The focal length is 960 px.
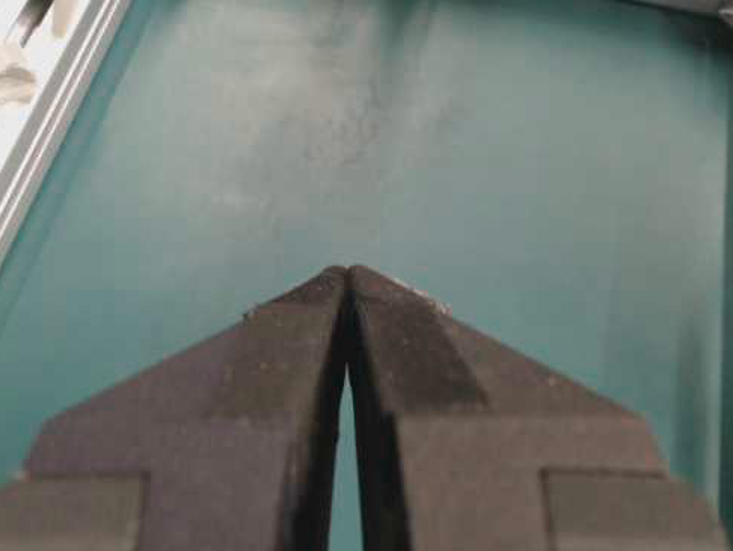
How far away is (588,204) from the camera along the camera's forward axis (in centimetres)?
31.4

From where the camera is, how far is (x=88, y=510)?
0.226ft

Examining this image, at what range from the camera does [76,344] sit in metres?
0.269

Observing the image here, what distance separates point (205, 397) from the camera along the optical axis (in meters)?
0.088

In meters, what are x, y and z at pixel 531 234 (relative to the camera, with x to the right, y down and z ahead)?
(0.052, -0.013, 0.305)

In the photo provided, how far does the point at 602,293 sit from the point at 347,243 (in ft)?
0.260

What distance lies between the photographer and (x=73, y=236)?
28.7 centimetres

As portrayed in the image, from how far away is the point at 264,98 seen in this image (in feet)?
1.054

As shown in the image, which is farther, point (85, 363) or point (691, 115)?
point (691, 115)

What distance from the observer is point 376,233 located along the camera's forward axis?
0.299 meters

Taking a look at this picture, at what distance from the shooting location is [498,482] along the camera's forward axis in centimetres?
7.4

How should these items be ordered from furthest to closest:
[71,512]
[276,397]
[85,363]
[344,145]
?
[344,145], [85,363], [276,397], [71,512]

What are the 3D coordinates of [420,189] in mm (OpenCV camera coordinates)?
(17, -28, 309)

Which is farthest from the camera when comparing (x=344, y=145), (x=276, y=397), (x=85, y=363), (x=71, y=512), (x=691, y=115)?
(x=691, y=115)

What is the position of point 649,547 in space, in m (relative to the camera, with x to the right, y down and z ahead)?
(0.020, 0.019, 0.068)

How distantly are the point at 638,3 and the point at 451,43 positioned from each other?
0.077 metres

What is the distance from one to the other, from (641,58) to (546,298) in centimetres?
11.0

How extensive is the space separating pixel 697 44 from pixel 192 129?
187 millimetres

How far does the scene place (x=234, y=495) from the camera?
0.071 meters

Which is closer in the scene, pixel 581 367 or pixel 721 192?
pixel 581 367

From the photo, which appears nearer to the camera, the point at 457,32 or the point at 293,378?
the point at 293,378

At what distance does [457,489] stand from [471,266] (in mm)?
226

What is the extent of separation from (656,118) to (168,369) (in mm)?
276
